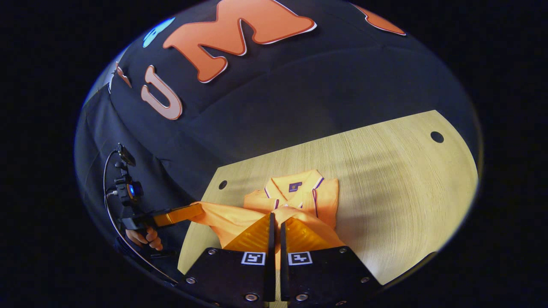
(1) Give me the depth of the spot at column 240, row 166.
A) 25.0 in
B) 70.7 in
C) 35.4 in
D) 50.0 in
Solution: A
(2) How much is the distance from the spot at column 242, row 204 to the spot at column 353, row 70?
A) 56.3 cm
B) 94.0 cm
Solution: A
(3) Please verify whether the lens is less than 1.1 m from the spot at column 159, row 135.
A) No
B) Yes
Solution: B
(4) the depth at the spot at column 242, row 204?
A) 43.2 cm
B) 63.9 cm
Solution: A
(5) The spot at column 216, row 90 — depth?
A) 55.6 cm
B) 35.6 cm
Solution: B
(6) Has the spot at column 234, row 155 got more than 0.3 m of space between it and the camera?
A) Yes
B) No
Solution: A
